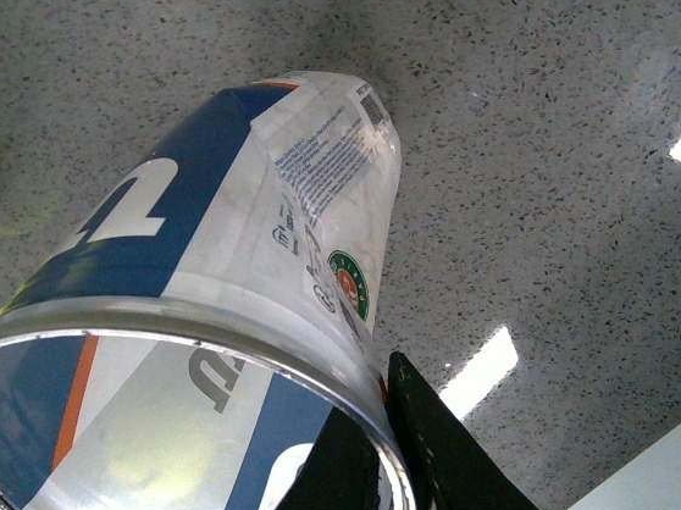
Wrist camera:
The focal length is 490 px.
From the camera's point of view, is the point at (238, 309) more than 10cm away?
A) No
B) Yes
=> A
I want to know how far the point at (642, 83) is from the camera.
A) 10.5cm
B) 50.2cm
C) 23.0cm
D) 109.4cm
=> C
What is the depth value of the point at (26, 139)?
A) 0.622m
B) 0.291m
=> B
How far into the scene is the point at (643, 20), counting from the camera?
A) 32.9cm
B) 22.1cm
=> B
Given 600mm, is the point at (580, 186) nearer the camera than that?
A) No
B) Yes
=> B
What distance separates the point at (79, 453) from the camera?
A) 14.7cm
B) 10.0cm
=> B
